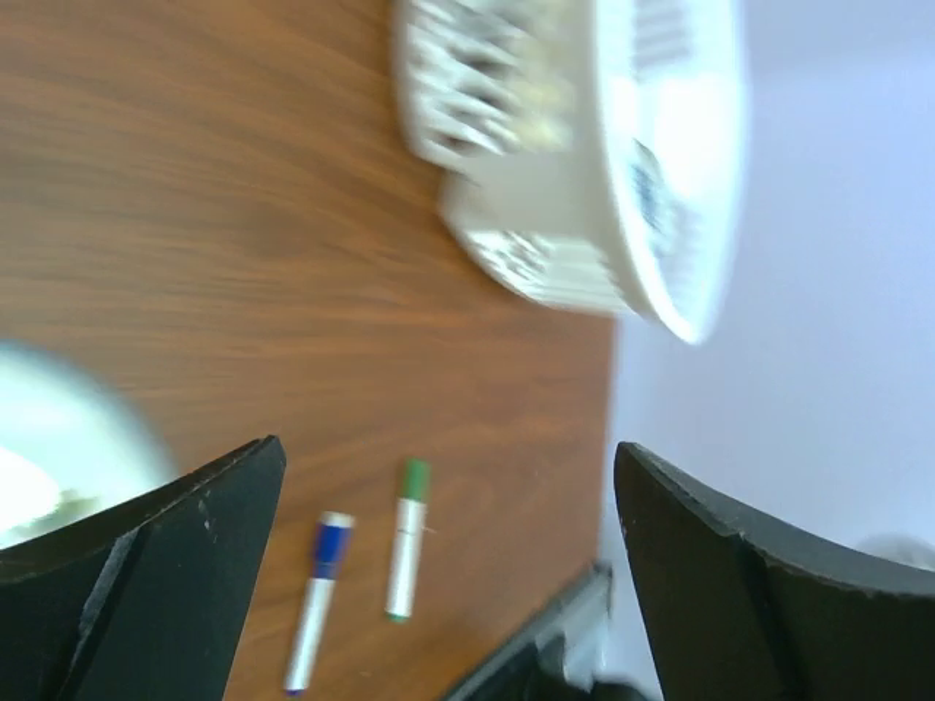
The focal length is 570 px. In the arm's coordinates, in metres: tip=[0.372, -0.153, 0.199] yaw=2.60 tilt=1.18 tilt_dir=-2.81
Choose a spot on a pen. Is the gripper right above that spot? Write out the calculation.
Pen: at (411, 511)
Spot straight below the gripper: (106, 399)
Gap right in the picture ≈ 0.215 m
Gap up in the picture ≈ -0.110 m
Picture right, in the arm's axes = (cos(yaw), sin(yaw)) = (cos(2.60), sin(2.60)) = (-0.857, 0.516)
Picture up, in the arm's axes = (-sin(yaw), cos(yaw)) = (-0.516, -0.857)
Move = gap right × picture right + gap up × picture up = 0.215 × (-0.857, 0.516) + (-0.110) × (-0.516, -0.857) = (-0.127, 0.205) m
Goal = tip + move = (0.372, -0.153) + (-0.127, 0.205) = (0.245, 0.052) m
Distance to move = √((-0.127)² + 0.205²) = 0.241 m
Lined up (within 0.02 m)? 0.241 ≥ 0.02, so no
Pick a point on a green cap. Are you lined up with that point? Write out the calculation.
Green cap: at (417, 468)
Spot straight below the gripper: (106, 399)
Gap right in the picture ≈ 0.225 m
Gap up in the picture ≈ -0.078 m
Picture right, in the arm's axes = (cos(yaw), sin(yaw)) = (cos(2.60), sin(2.60)) = (-0.857, 0.516)
Picture up, in the arm's axes = (-sin(yaw), cos(yaw)) = (-0.516, -0.857)
Move = gap right × picture right + gap up × picture up = 0.225 × (-0.857, 0.516) + (-0.078) × (-0.516, -0.857) = (-0.153, 0.183) m
Goal = tip + move = (0.372, -0.153) + (-0.153, 0.183) = (0.219, 0.030) m
Distance to move = √((-0.153)² + 0.183²) = 0.239 m
Lined up (within 0.02 m)? 0.239 ≥ 0.02, so no
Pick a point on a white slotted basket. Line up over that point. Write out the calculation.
White slotted basket: at (582, 120)
Spot straight below the gripper: (106, 399)
Gap right in the picture ≈ 0.177 m
Gap up in the picture ≈ 0.144 m
Picture right, in the arm's axes = (cos(yaw), sin(yaw)) = (cos(2.60), sin(2.60)) = (-0.857, 0.516)
Picture up, in the arm's axes = (-sin(yaw), cos(yaw)) = (-0.516, -0.857)
Move = gap right × picture right + gap up × picture up = 0.177 × (-0.857, 0.516) + 0.144 × (-0.516, -0.857) = (-0.226, -0.032) m
Goal = tip + move = (0.372, -0.153) + (-0.226, -0.032) = (0.146, -0.185) m
Distance to move = √((-0.226)² + (-0.032)²) = 0.228 m
Lined up before the move (within 0.02 m)? 0.228 ≥ 0.02, so no
